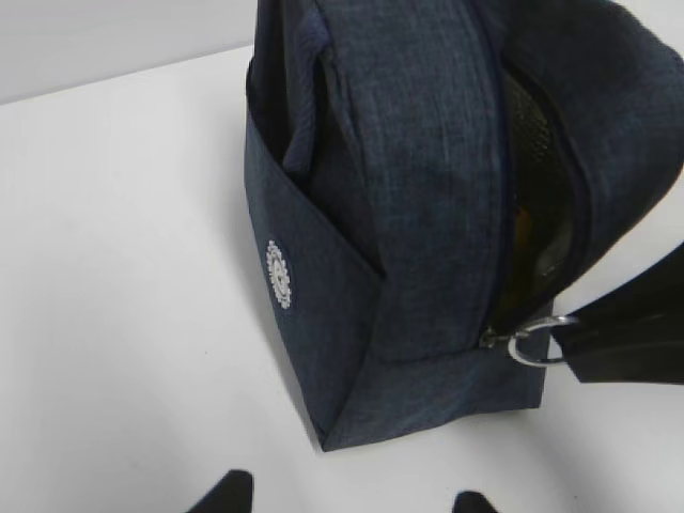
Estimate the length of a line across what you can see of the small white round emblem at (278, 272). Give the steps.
Actual size ≈ 3.5 cm
Opposite edges: (271, 240), (286, 309)
Apparent size = √((286 - 271)² + (309 - 240)²) = 71 px
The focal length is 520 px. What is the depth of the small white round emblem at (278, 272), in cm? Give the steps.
Depth = focal length · actual size / apparent size = 520 · 3.5 / 71 = 25.6 cm
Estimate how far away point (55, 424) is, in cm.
26.0
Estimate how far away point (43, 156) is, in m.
0.40
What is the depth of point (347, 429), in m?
0.23
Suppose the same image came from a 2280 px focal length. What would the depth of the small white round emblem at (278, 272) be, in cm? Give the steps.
Depth = focal length · actual size / apparent size = 2280 · 3.5 / 71 = 112.4 cm
